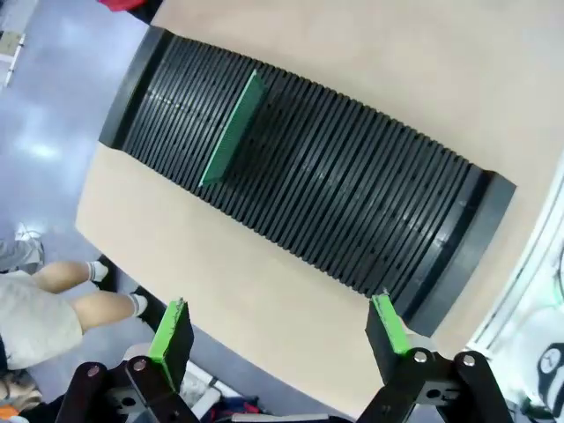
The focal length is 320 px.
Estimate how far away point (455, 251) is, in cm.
27.9
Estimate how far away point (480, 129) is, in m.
0.30
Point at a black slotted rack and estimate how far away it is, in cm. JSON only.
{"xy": [344, 185], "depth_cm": 32.6}
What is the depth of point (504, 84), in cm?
28.6
